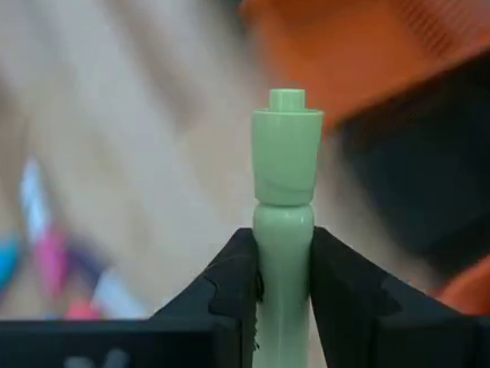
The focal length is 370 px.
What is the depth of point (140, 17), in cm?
31.8
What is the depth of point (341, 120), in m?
0.227
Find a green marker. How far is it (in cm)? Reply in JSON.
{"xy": [285, 123], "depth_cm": 9.0}
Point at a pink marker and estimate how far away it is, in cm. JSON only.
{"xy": [46, 239], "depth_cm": 24.4}
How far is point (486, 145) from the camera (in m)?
0.279
